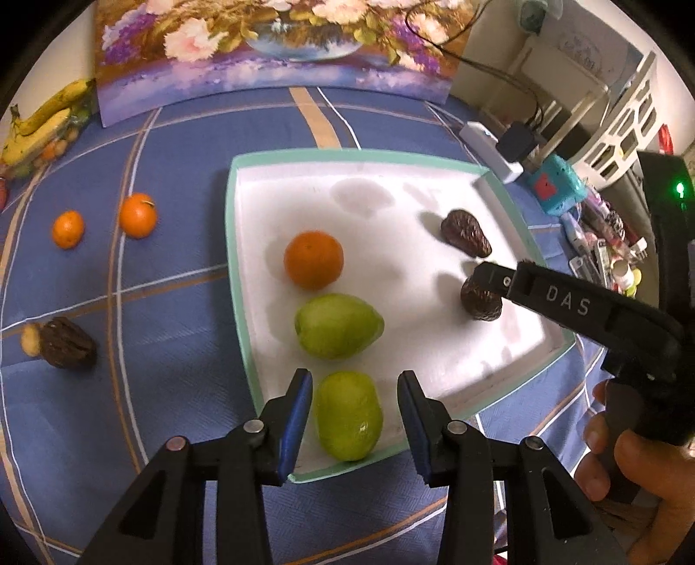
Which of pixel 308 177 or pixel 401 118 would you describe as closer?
pixel 308 177

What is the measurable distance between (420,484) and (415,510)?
2.1 centimetres

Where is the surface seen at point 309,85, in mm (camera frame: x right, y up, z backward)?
(-62, 327, -292)

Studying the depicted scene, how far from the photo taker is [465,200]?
10.62 inches

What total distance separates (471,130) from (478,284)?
1.089ft

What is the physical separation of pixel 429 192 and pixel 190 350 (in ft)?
0.85

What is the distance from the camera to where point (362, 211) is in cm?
21.9

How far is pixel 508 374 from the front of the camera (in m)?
0.20

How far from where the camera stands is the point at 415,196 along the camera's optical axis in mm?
245

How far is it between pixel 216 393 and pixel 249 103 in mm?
329

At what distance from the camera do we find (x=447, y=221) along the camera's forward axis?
21.8 centimetres

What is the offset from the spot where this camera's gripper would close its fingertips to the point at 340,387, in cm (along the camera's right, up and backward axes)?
(-0.5, -0.7, -0.1)

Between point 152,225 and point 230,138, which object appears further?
point 230,138

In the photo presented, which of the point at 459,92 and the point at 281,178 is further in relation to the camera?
the point at 459,92

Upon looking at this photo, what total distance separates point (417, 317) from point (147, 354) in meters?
0.19

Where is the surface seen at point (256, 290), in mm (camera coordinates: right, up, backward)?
(-64, 10, -170)

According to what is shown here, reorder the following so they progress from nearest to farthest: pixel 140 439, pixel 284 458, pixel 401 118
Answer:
pixel 284 458 → pixel 140 439 → pixel 401 118

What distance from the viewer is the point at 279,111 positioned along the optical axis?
24.9cm

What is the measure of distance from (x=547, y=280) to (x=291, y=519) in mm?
187

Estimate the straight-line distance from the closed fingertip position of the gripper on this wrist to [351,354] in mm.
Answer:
20

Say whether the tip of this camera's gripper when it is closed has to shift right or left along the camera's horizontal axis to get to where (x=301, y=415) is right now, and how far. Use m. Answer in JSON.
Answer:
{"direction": "left", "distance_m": 0.018}

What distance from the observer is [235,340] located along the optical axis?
0.16 meters

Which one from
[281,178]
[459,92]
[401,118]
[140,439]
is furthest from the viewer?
[459,92]

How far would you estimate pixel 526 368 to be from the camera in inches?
8.12

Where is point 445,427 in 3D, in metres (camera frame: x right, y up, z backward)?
(0.029, -0.037, -0.072)

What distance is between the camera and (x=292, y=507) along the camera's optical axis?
0.13 m

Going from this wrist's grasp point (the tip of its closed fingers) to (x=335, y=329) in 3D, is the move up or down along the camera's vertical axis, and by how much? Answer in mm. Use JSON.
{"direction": "up", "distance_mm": 22}
